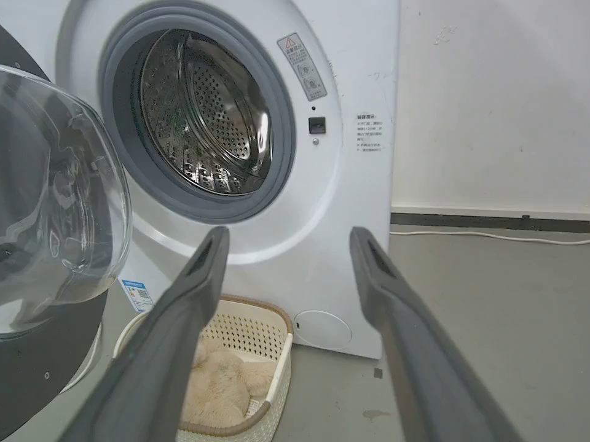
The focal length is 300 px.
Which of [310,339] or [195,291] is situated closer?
[195,291]

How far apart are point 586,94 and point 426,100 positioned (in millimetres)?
362

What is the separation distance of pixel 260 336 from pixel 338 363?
0.572 ft

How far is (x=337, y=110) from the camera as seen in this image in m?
0.386

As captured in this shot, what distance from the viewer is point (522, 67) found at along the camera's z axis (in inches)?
28.59

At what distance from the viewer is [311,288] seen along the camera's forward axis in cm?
54.1

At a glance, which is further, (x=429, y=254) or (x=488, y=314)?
(x=429, y=254)

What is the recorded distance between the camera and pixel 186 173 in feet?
1.998

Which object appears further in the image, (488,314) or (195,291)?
(488,314)

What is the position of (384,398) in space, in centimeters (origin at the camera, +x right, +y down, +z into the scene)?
(16.5, 32.9, 56.5)

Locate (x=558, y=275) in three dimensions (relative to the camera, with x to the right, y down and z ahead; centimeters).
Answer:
(66.6, 13.7, 77.1)

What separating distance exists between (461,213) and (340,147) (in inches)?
28.21

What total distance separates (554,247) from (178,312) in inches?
42.85

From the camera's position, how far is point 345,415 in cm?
54.8

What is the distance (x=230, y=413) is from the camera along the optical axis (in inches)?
18.56

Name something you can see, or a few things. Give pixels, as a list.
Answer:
- perforated steel drum [208,123]

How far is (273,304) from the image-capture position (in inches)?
23.35

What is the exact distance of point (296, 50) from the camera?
36.3cm
